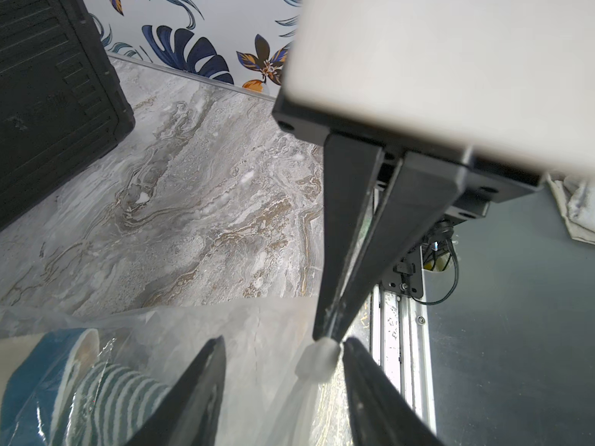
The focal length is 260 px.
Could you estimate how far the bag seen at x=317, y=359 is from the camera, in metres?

around 0.104 metres

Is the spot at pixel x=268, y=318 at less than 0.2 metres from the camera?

no

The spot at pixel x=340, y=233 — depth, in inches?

around 3.9 inches

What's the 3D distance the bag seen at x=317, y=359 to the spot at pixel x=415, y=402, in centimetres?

around 35.4 centimetres

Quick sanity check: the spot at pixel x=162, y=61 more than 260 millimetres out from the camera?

yes

